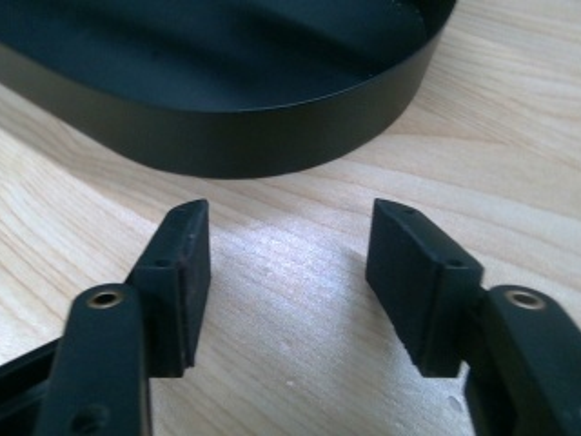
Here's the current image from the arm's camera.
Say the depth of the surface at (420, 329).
Roughly 0.074 m.

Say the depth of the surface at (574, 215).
Roughly 0.125 m.

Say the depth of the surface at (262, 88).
Roughly 0.143 m.

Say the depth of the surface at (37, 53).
Roughly 0.148 m.

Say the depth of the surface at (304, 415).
Roughly 0.093 m.

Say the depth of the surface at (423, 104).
Roughly 0.146 m.

